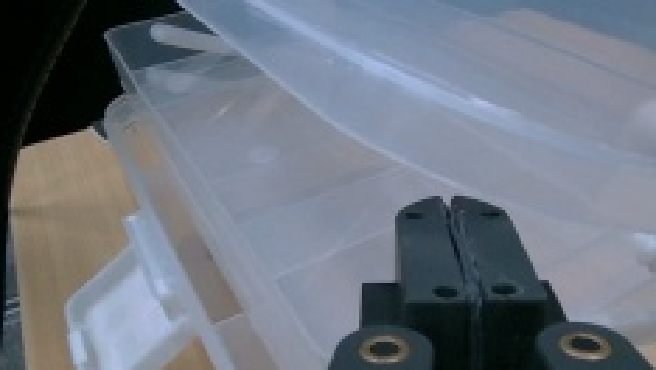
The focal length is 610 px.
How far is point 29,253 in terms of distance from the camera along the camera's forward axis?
43.6cm

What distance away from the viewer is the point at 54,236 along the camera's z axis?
450 millimetres

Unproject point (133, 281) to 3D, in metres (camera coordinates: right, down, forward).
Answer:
(-0.084, 0.042, 0.275)

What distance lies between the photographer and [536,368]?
0.067 m

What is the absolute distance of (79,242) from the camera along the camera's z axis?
17.36 inches

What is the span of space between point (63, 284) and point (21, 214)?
0.111 m

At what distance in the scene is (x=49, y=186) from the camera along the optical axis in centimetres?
51.6

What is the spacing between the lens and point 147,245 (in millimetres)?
248

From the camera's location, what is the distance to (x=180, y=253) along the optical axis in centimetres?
23.9

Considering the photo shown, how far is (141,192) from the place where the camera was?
282 mm

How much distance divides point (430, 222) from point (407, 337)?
0.122 ft

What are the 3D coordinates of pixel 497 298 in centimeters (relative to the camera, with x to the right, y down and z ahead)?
(2.2, 1.5, 7.7)

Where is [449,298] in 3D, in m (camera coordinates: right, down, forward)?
(0.017, 0.015, 0.081)

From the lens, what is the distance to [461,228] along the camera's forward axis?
100 mm
